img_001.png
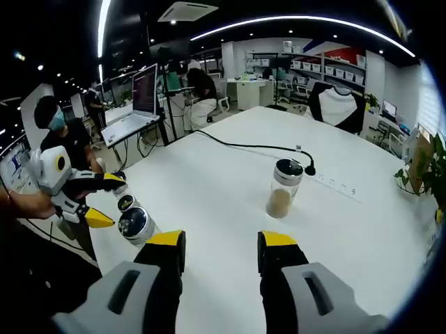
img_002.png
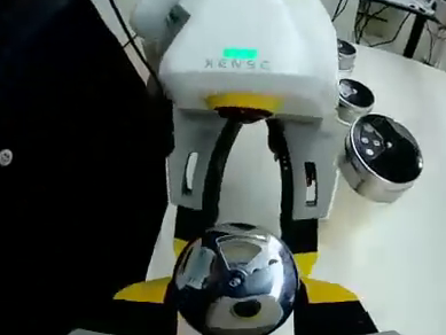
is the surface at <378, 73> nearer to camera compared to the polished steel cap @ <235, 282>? nope
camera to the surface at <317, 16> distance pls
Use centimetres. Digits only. 7.0
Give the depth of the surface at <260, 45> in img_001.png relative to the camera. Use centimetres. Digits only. 375.1
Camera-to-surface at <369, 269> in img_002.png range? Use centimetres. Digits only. 18.4
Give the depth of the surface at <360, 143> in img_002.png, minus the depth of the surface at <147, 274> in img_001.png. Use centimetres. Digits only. 7.2
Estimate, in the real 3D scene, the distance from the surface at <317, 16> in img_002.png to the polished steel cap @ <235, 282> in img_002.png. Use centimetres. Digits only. 10.8
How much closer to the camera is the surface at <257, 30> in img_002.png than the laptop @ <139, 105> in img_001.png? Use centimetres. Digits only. 58.2
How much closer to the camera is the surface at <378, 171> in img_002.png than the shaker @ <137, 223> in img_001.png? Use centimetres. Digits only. 5.7
